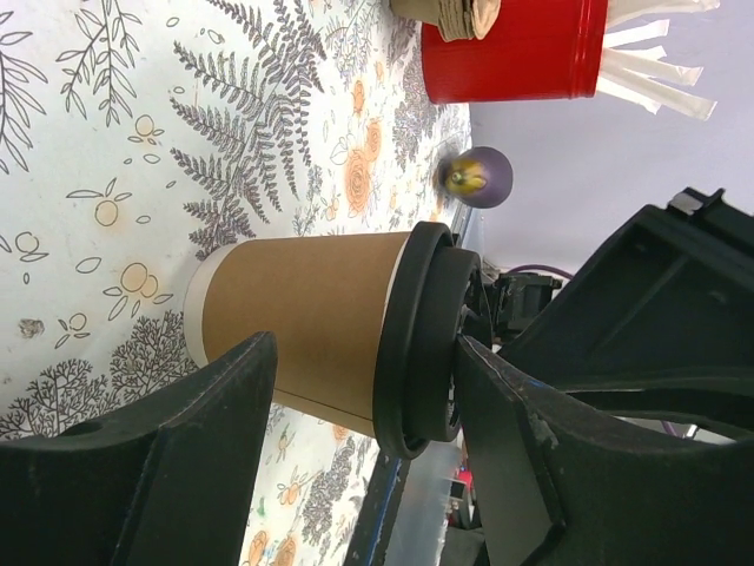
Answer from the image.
Should the TCP slide left or right to align with the red cup?
=> Right.
How far forward along the gripper's axis does the red cup sit relative to the gripper's fingertips?
=> 327 mm.
